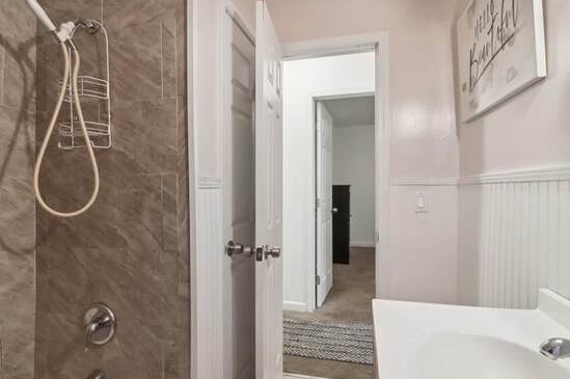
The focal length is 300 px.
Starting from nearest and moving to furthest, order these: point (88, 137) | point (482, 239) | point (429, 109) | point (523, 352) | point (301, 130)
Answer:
point (523, 352), point (88, 137), point (482, 239), point (429, 109), point (301, 130)

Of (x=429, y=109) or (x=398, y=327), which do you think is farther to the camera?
(x=429, y=109)

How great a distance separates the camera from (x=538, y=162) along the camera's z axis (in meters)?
0.99

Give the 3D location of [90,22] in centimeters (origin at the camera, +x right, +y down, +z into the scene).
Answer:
(-76, -65, 115)

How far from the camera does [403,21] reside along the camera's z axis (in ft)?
6.02

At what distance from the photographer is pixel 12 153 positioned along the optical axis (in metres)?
1.20

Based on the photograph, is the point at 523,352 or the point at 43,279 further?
the point at 43,279

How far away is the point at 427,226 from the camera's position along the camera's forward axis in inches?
70.7

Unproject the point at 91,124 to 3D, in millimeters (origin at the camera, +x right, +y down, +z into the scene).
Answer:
(-769, -258, 1154)

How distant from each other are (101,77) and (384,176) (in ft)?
5.05

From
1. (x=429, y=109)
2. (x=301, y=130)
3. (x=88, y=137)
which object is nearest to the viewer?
(x=88, y=137)

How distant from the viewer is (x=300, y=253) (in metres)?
2.85

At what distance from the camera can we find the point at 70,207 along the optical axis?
1204 mm

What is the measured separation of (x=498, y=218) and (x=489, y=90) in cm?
54

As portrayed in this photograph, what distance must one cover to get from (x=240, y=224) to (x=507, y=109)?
1.28 m

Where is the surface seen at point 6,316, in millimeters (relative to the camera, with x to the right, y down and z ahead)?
(-1140, 520, 1148)

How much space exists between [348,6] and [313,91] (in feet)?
3.26

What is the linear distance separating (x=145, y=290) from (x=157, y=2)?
1.11m

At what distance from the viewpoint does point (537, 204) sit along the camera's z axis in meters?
0.99

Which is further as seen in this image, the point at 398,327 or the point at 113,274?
the point at 113,274

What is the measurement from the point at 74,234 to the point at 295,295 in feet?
6.96

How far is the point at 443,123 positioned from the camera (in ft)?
5.84

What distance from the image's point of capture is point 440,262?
177cm
